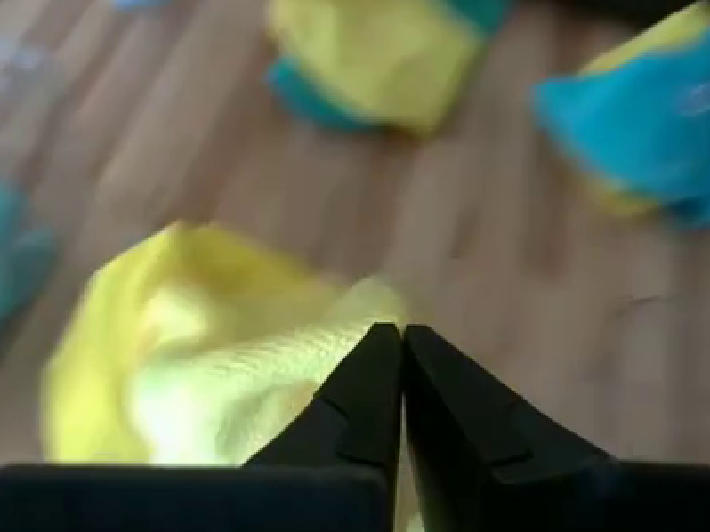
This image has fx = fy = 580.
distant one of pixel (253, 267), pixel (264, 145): pixel (264, 145)
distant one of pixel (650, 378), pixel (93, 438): pixel (650, 378)
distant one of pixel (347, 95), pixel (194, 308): pixel (347, 95)
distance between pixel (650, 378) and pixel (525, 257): 12.3 cm
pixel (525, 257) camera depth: 44.4 cm
